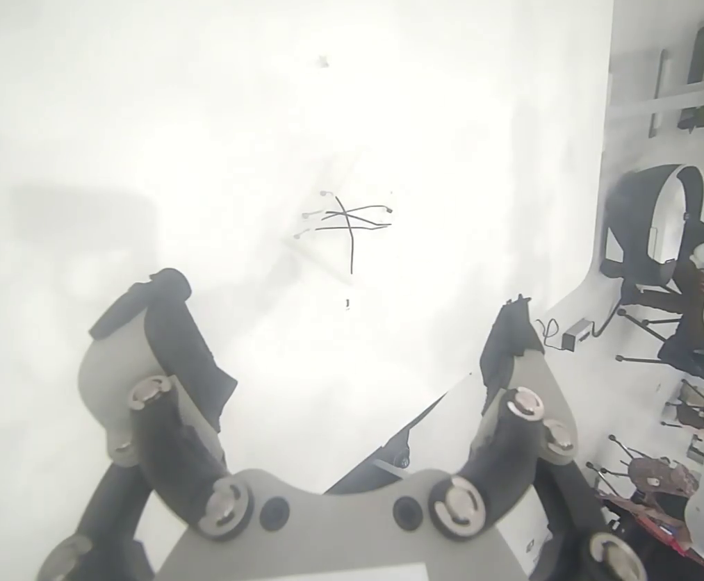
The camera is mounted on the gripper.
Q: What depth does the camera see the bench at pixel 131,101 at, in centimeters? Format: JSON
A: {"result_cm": 19.5}
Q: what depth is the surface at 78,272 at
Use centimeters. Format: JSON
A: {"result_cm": 19.9}
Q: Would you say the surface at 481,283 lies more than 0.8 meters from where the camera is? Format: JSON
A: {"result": false}
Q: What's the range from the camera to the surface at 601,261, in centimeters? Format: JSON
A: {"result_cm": 214.4}
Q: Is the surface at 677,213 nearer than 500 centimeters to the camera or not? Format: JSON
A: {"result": true}
